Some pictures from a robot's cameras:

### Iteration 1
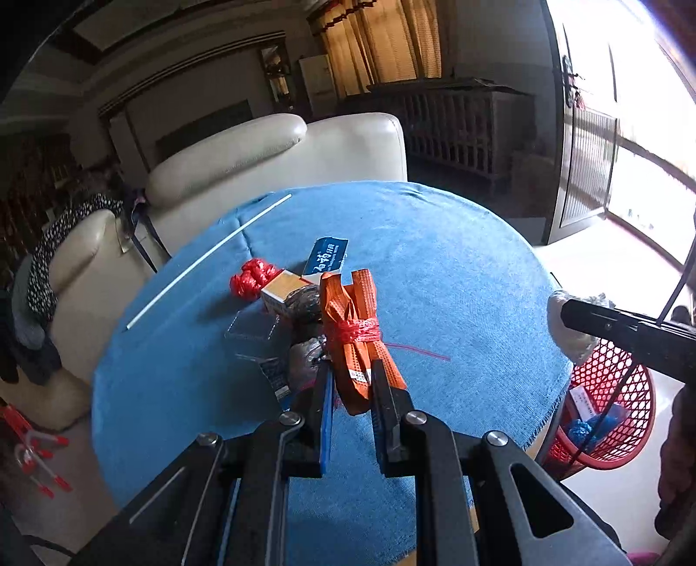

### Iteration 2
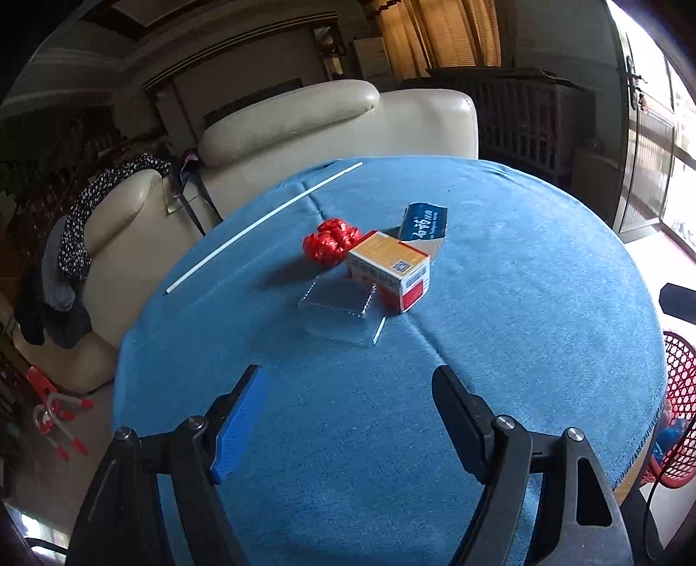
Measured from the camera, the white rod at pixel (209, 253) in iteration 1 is 58 cm away.
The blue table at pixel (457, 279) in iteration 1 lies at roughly 35 cm from the camera.
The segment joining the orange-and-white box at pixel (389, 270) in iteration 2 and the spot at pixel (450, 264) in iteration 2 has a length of 10 cm.
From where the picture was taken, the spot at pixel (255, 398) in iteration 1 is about 28 cm away.
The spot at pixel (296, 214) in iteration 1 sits 61 cm from the camera.
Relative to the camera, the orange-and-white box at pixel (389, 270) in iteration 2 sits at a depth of 25 cm.
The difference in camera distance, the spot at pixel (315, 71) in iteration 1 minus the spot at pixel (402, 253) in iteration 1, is 273 cm.
